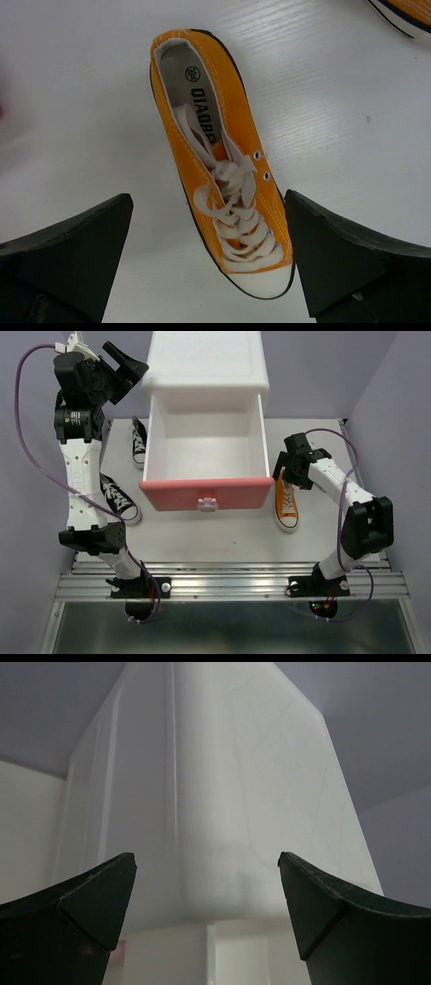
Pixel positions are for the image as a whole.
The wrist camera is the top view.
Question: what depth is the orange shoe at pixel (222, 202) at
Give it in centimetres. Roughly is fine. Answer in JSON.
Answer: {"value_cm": 18}

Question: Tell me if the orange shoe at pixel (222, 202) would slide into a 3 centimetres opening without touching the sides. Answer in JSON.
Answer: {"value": false}

